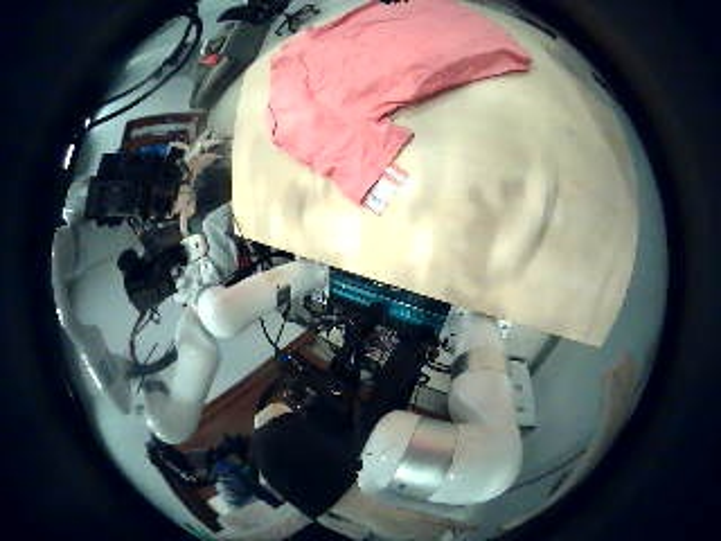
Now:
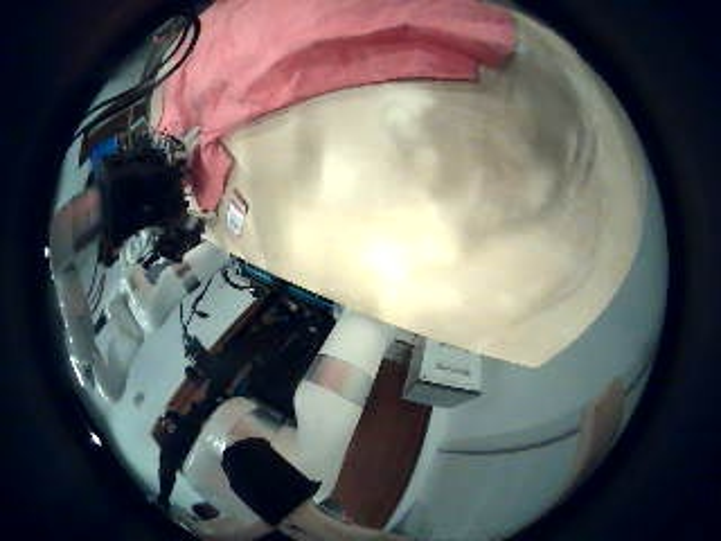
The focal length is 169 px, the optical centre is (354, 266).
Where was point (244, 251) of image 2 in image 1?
[367, 265]
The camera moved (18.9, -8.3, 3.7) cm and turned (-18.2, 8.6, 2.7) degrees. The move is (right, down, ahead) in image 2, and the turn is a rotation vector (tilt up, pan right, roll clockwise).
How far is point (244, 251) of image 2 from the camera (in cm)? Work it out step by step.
Match in image 1: (367, 265)
Lens distortion: too large to triangulate
Depth by eye: about 29.8 cm
